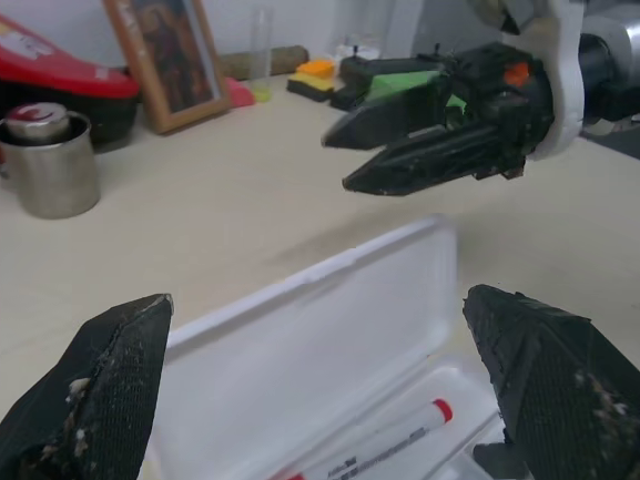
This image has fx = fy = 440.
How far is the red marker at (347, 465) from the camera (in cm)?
22.0
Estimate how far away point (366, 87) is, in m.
0.656
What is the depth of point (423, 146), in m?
0.208
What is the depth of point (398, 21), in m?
0.851
